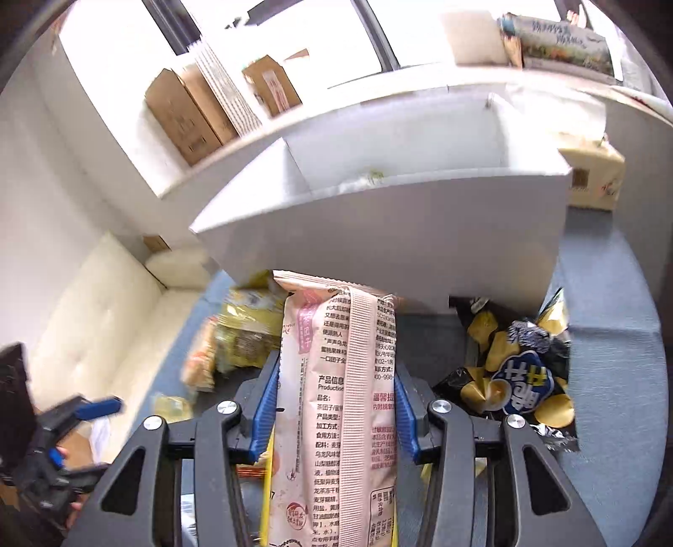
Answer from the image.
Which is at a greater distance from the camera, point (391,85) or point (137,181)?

point (137,181)

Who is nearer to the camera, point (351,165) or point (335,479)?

point (335,479)

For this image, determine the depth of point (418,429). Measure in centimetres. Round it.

7 cm

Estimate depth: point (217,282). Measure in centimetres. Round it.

37 cm

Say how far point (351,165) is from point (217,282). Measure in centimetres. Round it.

26 cm

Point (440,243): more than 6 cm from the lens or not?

yes

